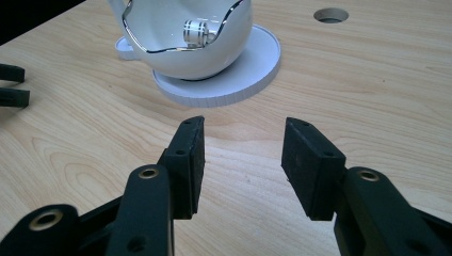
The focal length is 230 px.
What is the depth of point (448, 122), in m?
0.206
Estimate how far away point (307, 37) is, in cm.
32.1
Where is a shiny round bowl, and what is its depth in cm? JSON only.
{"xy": [187, 34], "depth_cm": 19.8}
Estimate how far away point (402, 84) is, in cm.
24.2
